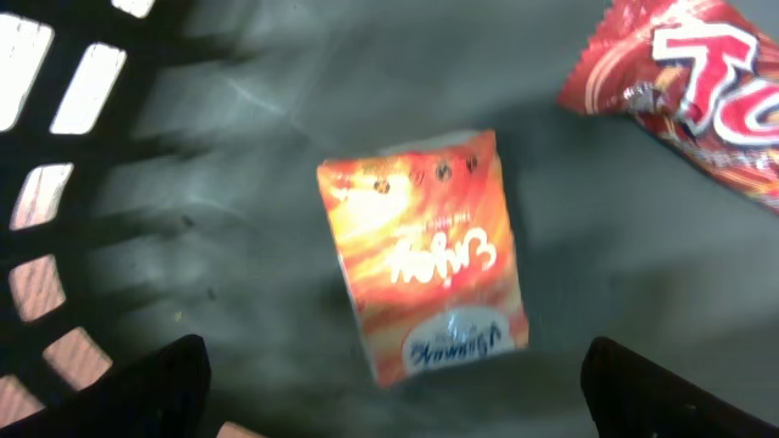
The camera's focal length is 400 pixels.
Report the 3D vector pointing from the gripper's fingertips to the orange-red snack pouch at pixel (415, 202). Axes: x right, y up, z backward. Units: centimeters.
0.7, 3.8, -1.2
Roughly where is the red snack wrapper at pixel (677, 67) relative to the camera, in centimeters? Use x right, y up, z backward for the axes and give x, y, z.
8.2, 4.4, -11.3
